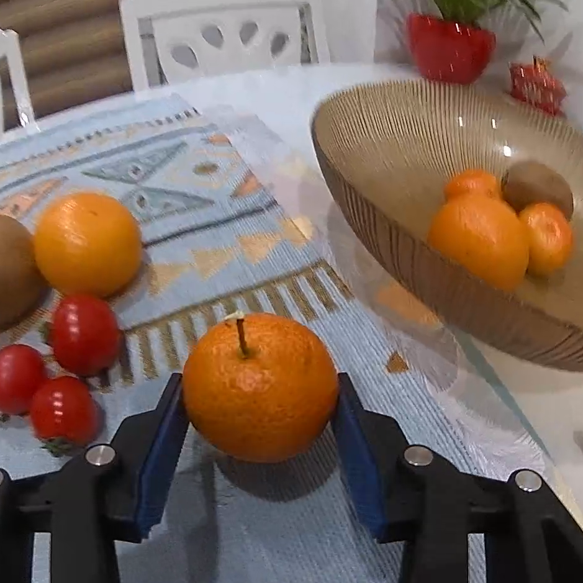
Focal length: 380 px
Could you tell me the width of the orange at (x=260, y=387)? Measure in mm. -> about 45mm
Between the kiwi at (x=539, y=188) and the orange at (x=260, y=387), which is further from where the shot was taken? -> the kiwi
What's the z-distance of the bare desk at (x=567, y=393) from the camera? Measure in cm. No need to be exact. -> about 15cm
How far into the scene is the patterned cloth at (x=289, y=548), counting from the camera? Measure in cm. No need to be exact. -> about 10cm
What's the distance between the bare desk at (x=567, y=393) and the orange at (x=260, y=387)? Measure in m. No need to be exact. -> about 0.17m
